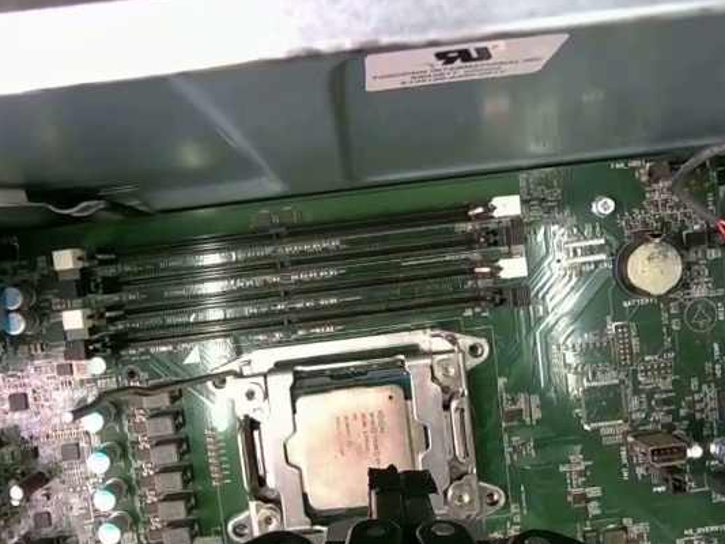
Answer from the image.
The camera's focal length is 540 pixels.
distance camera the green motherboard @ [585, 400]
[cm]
Close to 19.7cm.

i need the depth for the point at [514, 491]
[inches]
I'd say 7.8in.

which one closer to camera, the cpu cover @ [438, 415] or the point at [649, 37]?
That would be the point at [649, 37].

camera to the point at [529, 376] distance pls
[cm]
Estimated at 19.7cm.

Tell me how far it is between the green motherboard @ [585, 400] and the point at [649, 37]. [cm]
Close to 14.7cm.

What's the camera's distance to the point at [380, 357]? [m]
About 0.194m.

